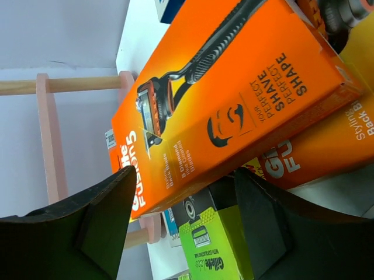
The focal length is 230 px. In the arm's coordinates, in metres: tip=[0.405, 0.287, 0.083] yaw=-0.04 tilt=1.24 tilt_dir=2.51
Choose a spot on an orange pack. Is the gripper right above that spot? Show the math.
Orange pack: pixel (234, 99)
Spot straight below the gripper: (181, 167)
Gap right in the picture ≈ 0.034 m
Gap up in the picture ≈ 0.048 m
Picture right, in the arm's axes = (cos(yaw), sin(yaw)) = (cos(-0.04), sin(-0.04)) = (0.999, -0.040)
Picture up, in the arm's axes = (-sin(yaw), cos(yaw)) = (0.040, 0.999)
Move = gap right × picture right + gap up × picture up = 0.034 × (0.999, -0.040) + 0.048 × (0.040, 0.999) = (0.036, 0.047) m
Goal = tip + move = (0.405, 0.287) + (0.036, 0.047) = (0.441, 0.334) m
Length of the move = √(0.036² + 0.047²) = 0.059 m
Lined up (within 0.02 m)? 0.059 ≥ 0.02, so no
